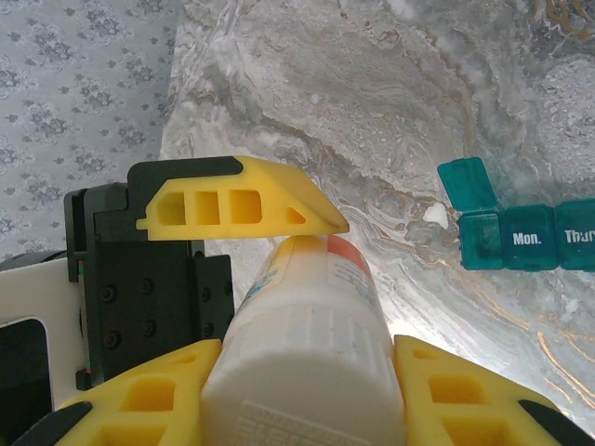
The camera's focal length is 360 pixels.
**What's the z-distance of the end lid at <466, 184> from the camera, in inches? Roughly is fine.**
I'd say 9 in.

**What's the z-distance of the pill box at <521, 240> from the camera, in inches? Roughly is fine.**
I'd say 9 in.

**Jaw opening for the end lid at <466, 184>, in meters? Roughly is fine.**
Just about 0.03 m.

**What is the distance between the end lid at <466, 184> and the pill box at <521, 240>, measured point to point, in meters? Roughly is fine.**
About 0.05 m.

